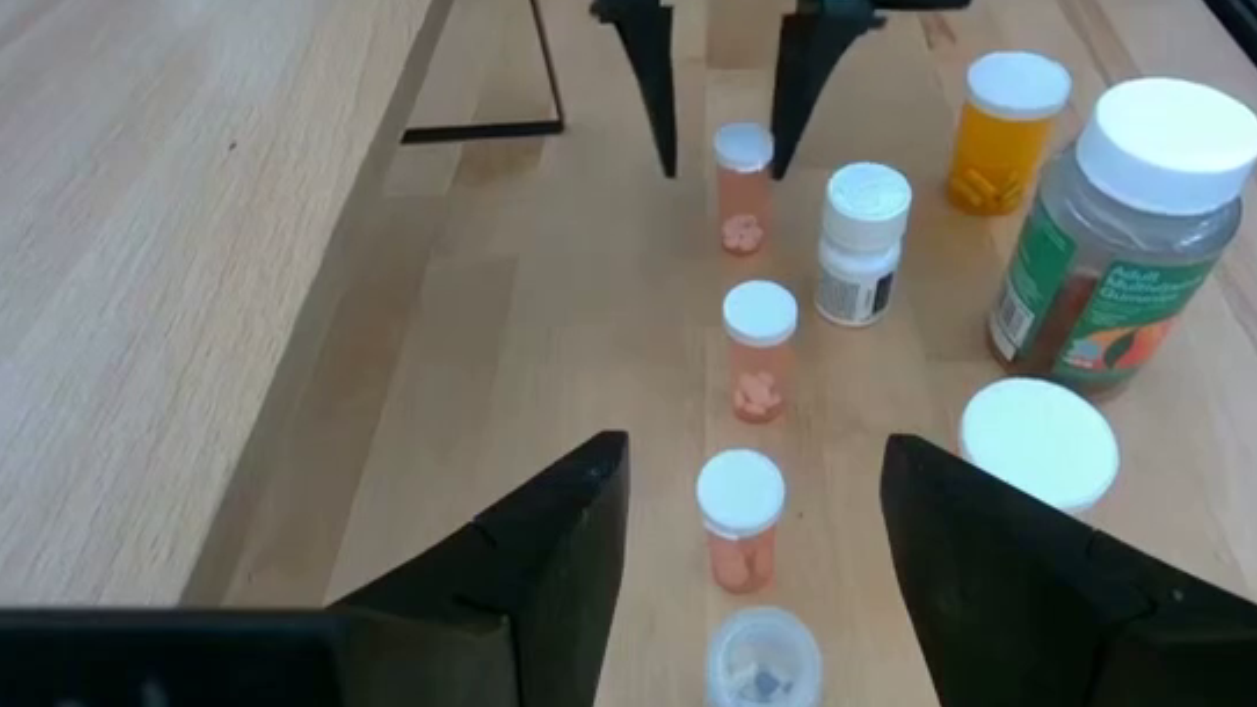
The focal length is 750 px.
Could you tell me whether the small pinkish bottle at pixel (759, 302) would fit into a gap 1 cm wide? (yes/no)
No.
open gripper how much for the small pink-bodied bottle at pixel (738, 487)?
I'd say 2.1 cm.
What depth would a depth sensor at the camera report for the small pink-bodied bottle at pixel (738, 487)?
The camera is 23.2 cm from the small pink-bodied bottle at pixel (738, 487).
